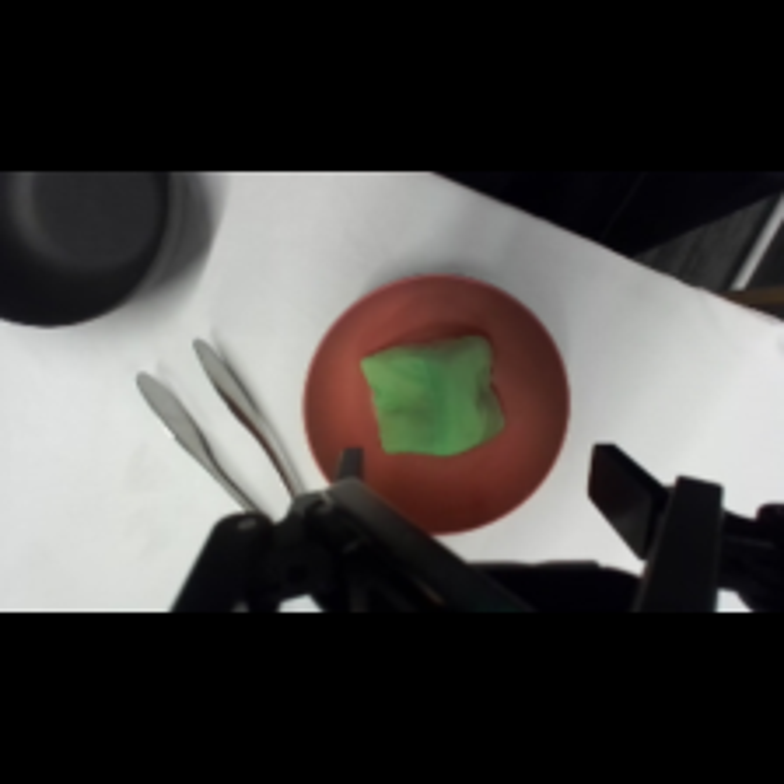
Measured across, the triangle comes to 85 millimetres.
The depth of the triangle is 296 millimetres.
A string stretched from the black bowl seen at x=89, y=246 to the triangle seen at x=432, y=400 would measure 277 millimetres.
